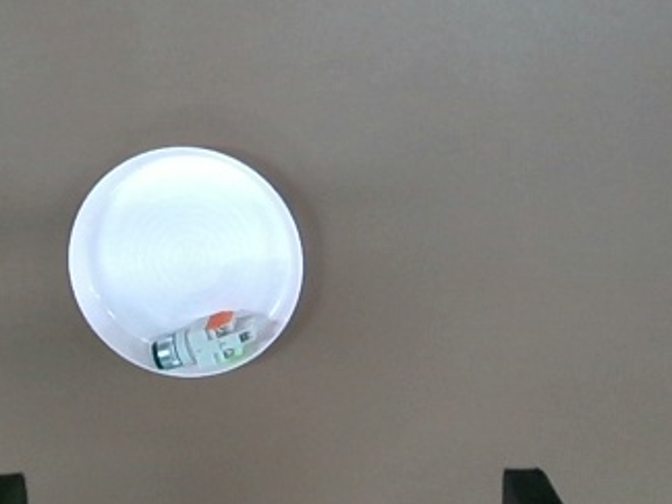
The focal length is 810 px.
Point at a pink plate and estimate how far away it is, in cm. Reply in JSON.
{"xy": [171, 231], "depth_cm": 63.5}
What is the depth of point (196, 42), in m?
0.619
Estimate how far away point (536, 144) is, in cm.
62.2
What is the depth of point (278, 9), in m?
0.613
